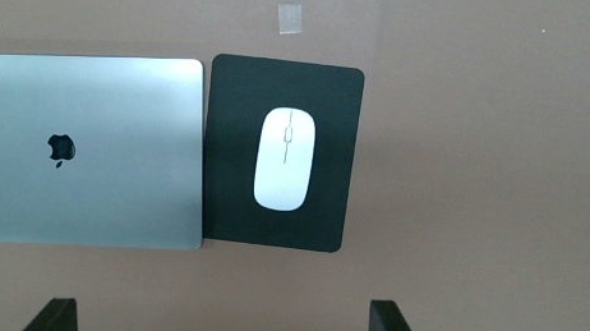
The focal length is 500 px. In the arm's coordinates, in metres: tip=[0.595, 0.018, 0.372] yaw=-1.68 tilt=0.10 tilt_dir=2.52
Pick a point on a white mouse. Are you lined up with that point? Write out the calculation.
White mouse: at (286, 134)
Spot straight below the gripper: (262, 121)
Error right in the image ≈ 0.026 m
Error up in the image ≈ -0.014 m
Image right, in the arm's axes = (cos(yaw), sin(yaw)) = (cos(-1.68), sin(-1.68)) = (-0.109, -0.994)
Image up, in the arm's axes = (-sin(yaw), cos(yaw)) = (0.994, -0.109)
Move = error right * image right + error up * image up = 0.026 * (-0.109, -0.994) + (-0.014) * (0.994, -0.109) = (-0.017, -0.024) m
New position = tip + move = (0.595, 0.018) + (-0.017, -0.024) = (0.578, -0.006) m
Length of the move = sqrt((-0.017)^2 + (-0.024)^2) = 0.029 m
Lined up (within 0.02 m)? 0.029 >= 0.02, so no
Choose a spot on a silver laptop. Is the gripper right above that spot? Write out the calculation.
Silver laptop: at (56, 150)
Spot straight below the gripper: (262, 121)
Error right in the image ≈ -0.225 m
Error up in the image ≈ -0.027 m
Image right, in the arm's axes = (cos(yaw), sin(yaw)) = (cos(-1.68), sin(-1.68)) = (-0.109, -0.994)
Image up, in the arm's axes = (-sin(yaw), cos(yaw)) = (0.994, -0.109)
Move = error right * image right + error up * image up = -0.225 * (-0.109, -0.994) + (-0.027) * (0.994, -0.109) = (-0.002, 0.227) m
New position = tip + move = (0.595, 0.018) + (-0.002, 0.227) = (0.593, 0.245) m
Length of the move = sqrt((-0.002)^2 + 0.227^2) = 0.227 m
Lined up (within 0.02 m)? 0.227 >= 0.02, so no
